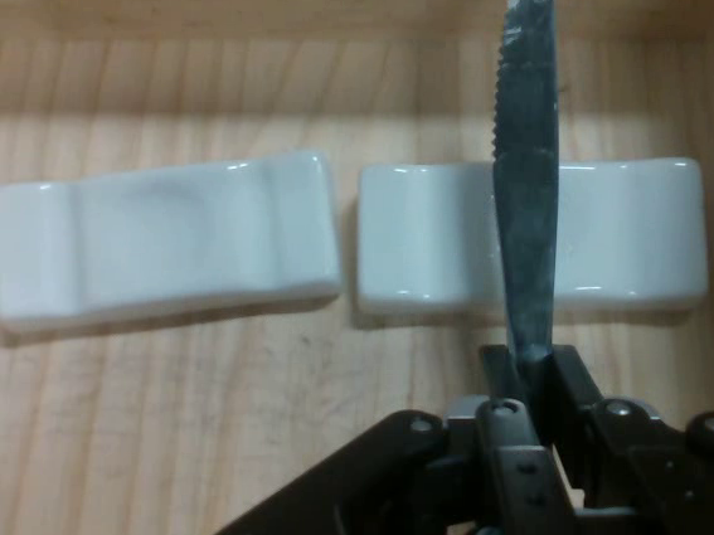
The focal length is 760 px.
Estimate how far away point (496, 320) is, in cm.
23.7
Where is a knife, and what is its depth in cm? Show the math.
Position in the image: (528, 178)
Edges: (494, 159), (558, 159)
Apparent size = 558 - 494 = 64 px
Real size ≈ 1.5 cm
Distance = focal length · real size / apparent size = 760 · 1.5 / 64 = 17.8 cm
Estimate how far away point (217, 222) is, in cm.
23.3
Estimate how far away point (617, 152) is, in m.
0.26
